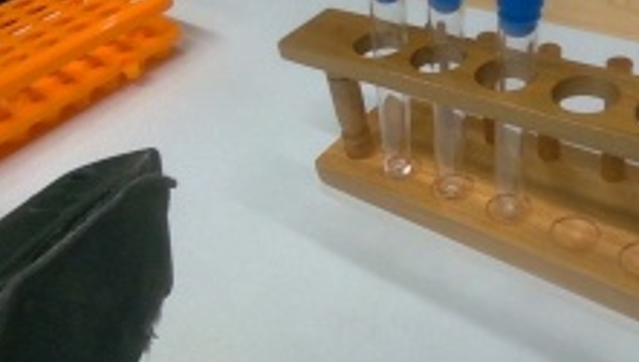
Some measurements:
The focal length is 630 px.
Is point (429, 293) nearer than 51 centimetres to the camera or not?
yep
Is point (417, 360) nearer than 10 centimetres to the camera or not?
nope
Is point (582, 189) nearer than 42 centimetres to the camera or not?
yep
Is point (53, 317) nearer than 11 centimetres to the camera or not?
yep
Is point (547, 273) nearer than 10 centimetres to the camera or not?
nope
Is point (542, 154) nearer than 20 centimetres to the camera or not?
nope
